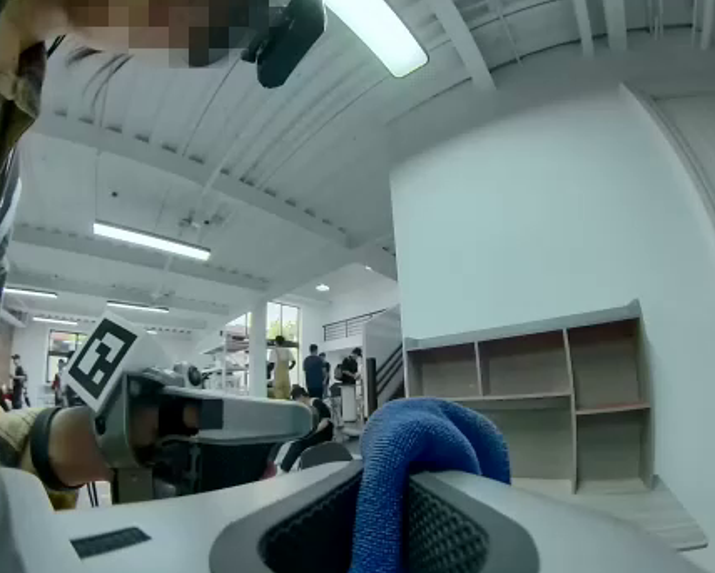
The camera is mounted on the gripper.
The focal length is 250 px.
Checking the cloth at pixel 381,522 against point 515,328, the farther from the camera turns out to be point 515,328.
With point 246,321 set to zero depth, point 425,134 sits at -2.98 m.
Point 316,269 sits 3.61 m from the camera.
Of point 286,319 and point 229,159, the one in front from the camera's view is point 229,159.
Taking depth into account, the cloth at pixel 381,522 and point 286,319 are 4.54 m apart.
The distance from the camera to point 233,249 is 3.30 m.
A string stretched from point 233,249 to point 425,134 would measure 2.79 m.
